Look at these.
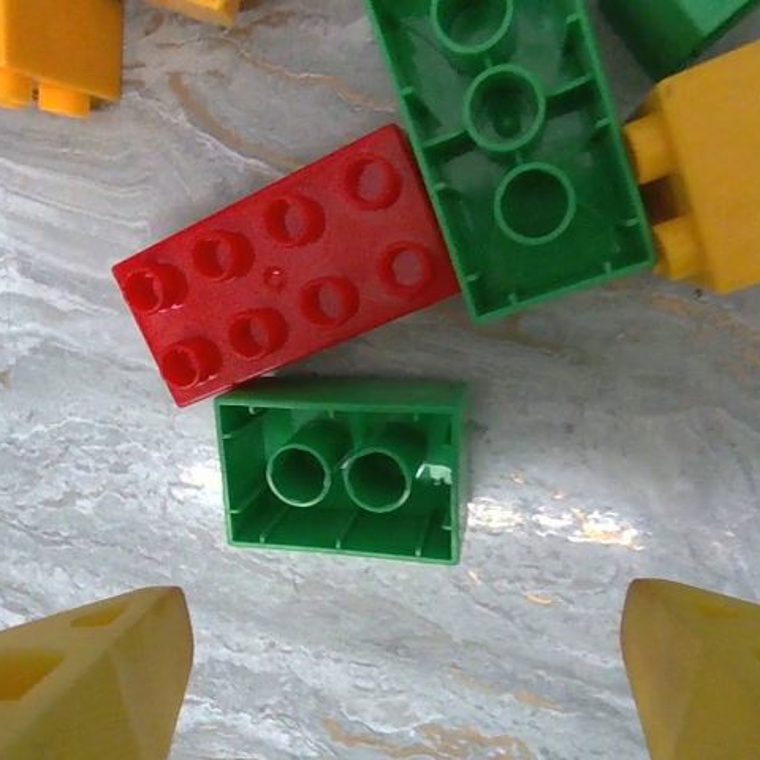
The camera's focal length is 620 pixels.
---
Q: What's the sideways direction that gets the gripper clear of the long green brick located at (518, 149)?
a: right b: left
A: b: left
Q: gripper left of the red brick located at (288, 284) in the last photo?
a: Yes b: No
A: b: No
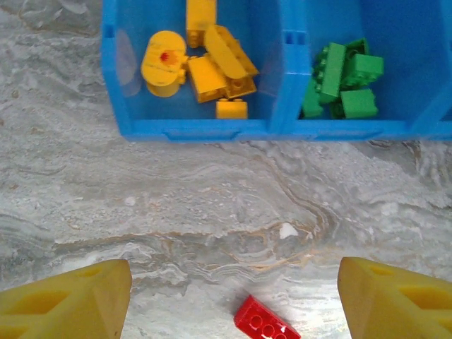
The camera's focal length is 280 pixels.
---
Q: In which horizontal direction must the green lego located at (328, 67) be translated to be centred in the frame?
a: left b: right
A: a: left
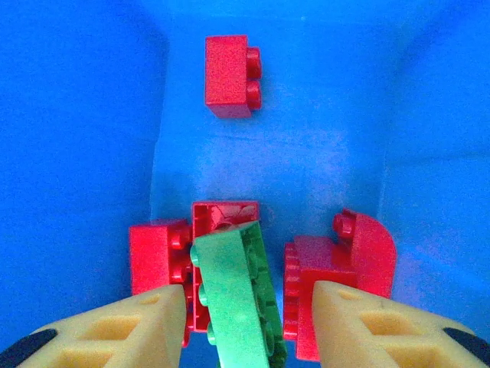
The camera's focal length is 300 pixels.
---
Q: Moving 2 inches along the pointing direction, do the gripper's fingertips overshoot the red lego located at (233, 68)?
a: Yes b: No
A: b: No
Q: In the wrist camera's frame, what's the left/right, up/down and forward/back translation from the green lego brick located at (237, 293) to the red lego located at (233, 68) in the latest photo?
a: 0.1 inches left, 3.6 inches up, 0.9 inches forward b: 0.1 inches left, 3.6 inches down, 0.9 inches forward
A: a: 0.1 inches left, 3.6 inches up, 0.9 inches forward
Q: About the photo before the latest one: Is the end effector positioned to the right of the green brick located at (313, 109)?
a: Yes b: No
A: b: No
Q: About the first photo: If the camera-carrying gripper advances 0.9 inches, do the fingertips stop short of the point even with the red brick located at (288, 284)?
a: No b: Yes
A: b: Yes
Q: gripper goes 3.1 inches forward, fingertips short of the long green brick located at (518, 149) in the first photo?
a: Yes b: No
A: b: No
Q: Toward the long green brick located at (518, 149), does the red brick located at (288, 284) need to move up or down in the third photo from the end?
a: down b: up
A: b: up
